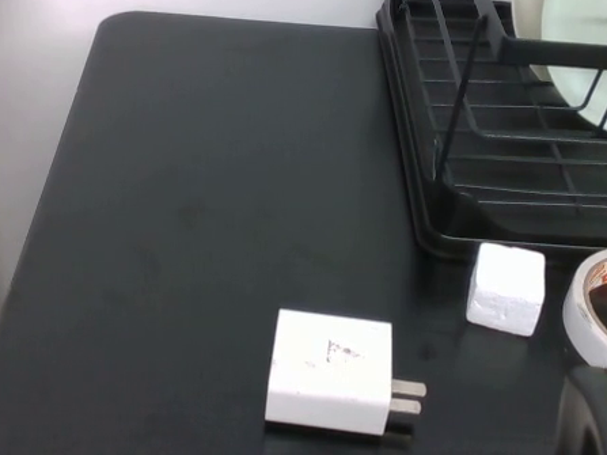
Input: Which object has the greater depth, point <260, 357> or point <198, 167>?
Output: point <198, 167>
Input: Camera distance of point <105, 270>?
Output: 16.9 inches
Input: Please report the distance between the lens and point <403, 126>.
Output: 21.5 inches
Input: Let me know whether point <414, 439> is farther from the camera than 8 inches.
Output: yes
